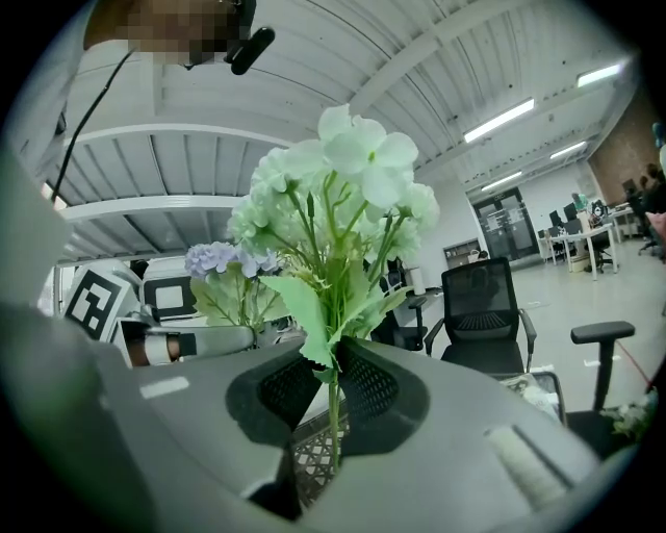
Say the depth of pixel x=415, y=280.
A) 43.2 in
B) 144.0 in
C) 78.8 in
B
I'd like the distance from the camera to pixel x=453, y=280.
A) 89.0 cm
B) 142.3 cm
A
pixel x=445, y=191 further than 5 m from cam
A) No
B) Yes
A
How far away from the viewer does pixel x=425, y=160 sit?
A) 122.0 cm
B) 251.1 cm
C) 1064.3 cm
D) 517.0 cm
B
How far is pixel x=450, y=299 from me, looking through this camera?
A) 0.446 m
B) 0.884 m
B
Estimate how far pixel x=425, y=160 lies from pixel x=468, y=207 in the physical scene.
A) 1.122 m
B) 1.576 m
B
